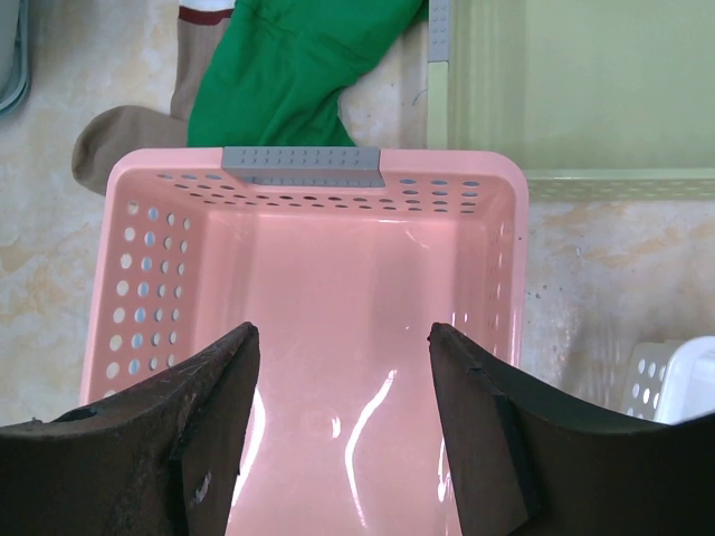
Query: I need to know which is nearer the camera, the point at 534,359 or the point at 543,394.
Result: The point at 543,394.
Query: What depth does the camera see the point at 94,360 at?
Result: Approximately 222 millimetres.
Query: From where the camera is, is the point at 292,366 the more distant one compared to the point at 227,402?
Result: Yes.
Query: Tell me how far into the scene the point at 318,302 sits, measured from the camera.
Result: Approximately 287 millimetres.
